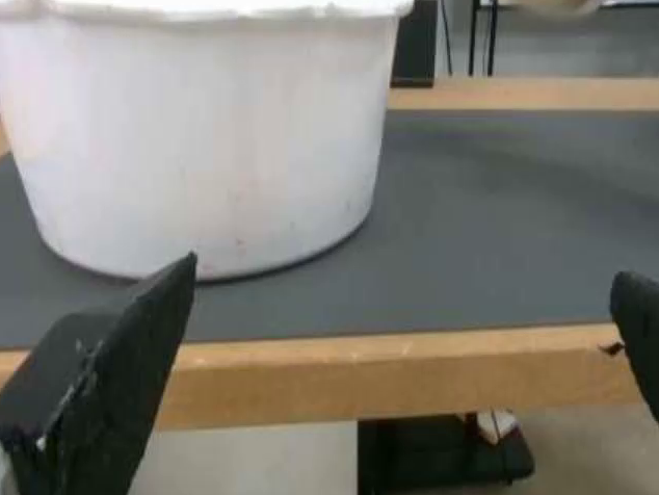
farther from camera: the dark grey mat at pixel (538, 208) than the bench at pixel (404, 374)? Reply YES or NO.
YES
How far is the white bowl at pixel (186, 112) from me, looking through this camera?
Its depth is about 20.8 cm.
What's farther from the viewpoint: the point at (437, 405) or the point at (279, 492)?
That would be the point at (279, 492).
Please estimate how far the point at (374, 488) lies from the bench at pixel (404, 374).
It comes to 103.1 cm.
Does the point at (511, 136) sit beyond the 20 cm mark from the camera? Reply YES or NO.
YES
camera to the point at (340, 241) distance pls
Roughly 28.6 cm.
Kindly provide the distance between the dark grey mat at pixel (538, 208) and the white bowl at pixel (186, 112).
Around 22.9 cm.
